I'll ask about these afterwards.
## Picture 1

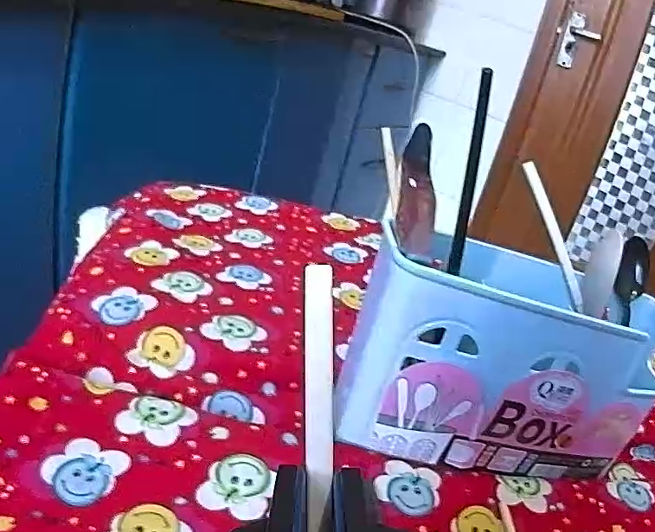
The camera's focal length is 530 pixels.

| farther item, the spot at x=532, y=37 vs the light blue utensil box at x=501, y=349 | spot at x=532, y=37 |
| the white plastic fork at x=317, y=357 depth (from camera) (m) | 0.125 |
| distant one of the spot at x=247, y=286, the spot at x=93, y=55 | spot at x=93, y=55 |
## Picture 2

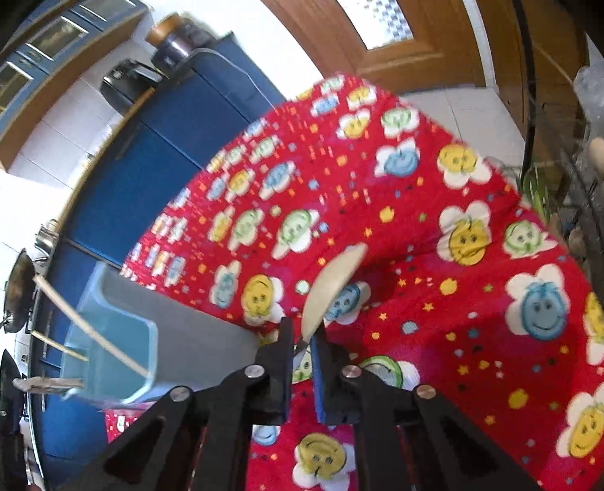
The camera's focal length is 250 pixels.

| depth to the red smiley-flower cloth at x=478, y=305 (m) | 0.089 |
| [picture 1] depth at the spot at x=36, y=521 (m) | 0.181 |
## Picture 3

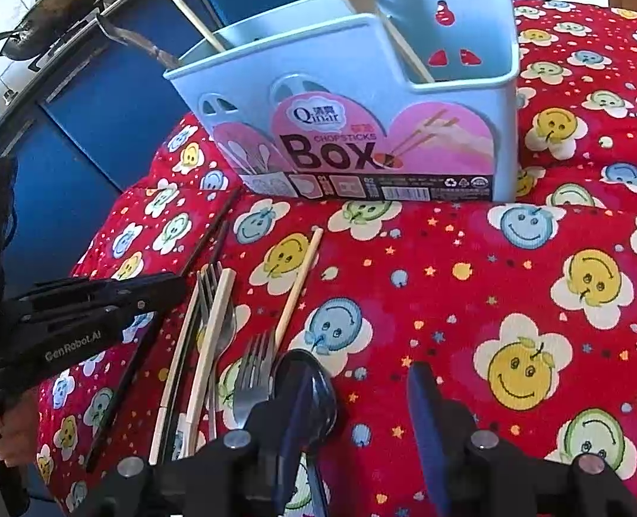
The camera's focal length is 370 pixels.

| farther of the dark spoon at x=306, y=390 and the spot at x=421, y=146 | spot at x=421, y=146 |
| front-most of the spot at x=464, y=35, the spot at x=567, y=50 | spot at x=464, y=35 |
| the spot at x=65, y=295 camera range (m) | 0.194 |
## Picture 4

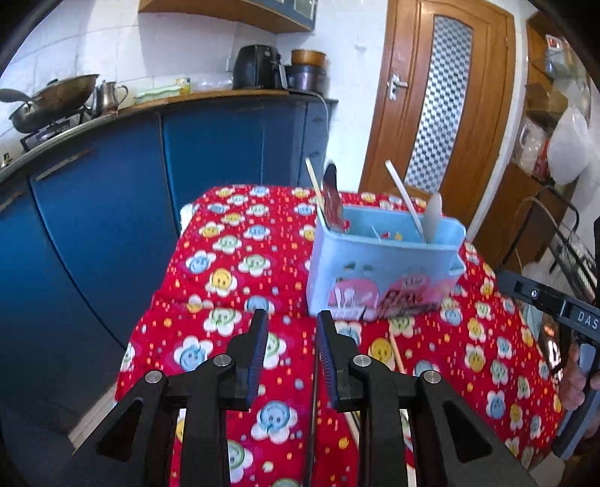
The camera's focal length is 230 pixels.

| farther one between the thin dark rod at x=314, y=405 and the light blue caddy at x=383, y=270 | light blue caddy |
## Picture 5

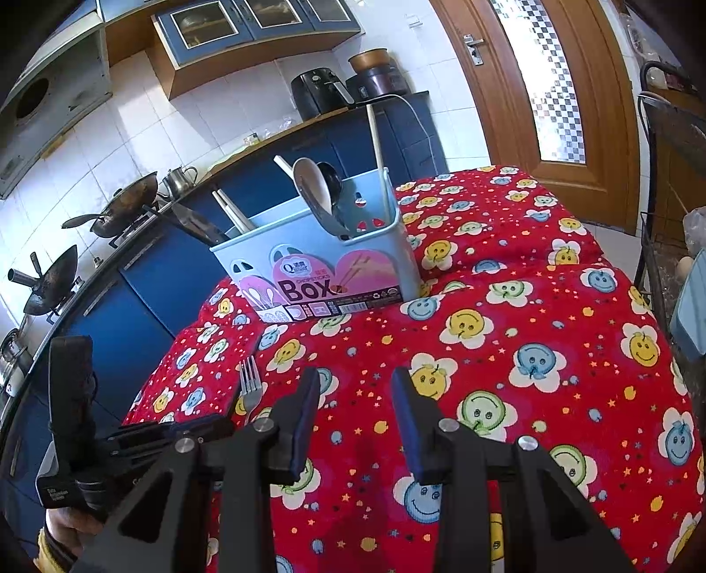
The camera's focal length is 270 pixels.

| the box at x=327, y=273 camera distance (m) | 0.232 |
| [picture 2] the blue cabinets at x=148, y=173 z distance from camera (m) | 0.689 |
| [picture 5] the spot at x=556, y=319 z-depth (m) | 0.154 |
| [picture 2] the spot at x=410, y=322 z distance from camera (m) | 0.111 |
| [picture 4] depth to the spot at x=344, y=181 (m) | 1.621 |
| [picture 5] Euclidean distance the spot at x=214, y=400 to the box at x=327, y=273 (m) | 0.173 |
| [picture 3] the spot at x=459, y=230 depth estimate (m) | 0.170 |
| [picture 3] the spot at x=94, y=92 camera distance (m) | 0.566 |
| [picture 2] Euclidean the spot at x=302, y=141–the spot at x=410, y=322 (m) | 0.196 |
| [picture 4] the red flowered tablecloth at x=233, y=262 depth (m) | 0.301 |
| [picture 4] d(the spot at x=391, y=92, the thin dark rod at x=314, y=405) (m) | 1.575 |
